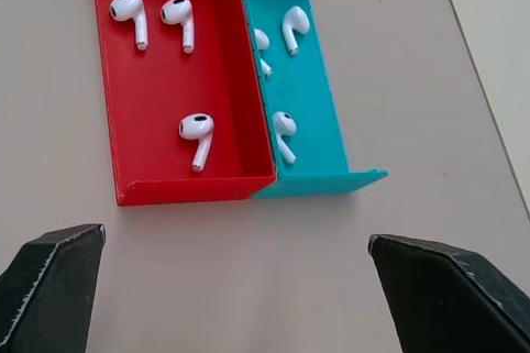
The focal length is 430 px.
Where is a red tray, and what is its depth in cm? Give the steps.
Pixel: (159, 85)
Edges: (105, 83), (255, 66)
Size in the image = √((255 − 105)² + (83 − 66)²) = 151 px
Actual size ≈ 8.0 cm
Distance from the camera = focal length × actual size ÷ size in the image = 430 × 8.0 ÷ 151 = 22.8 cm
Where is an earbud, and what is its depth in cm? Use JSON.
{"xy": [128, 4], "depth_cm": 22.9}
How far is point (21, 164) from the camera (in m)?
0.202
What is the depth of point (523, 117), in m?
0.363
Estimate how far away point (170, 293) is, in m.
0.212
